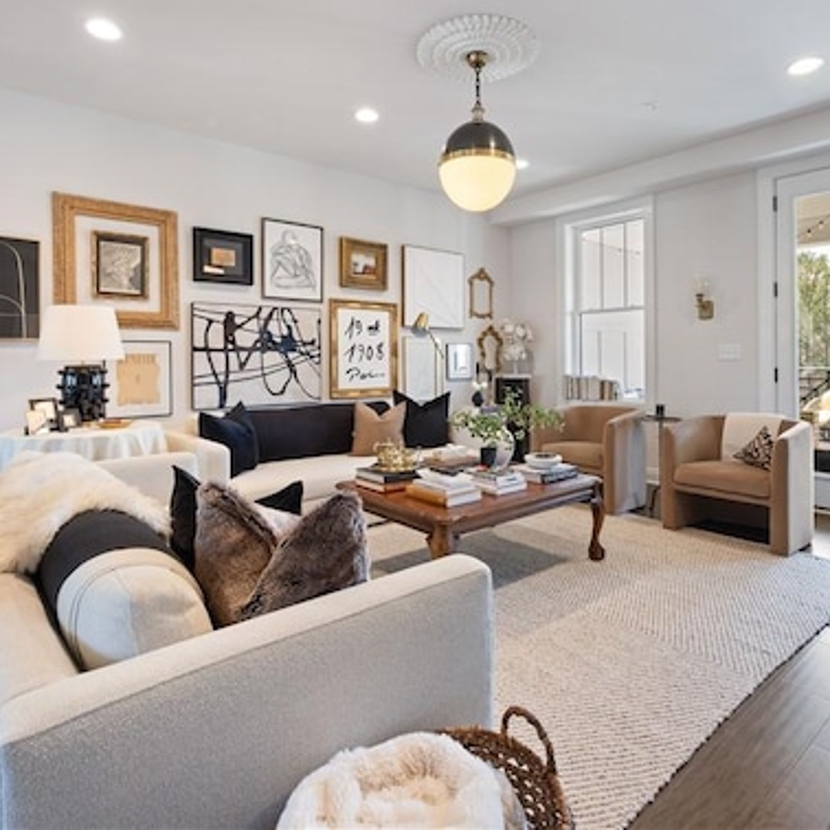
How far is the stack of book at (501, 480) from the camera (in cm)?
288.3
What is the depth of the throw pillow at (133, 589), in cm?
95.3
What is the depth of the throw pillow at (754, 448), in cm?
344.9
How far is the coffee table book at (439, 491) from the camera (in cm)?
270.3
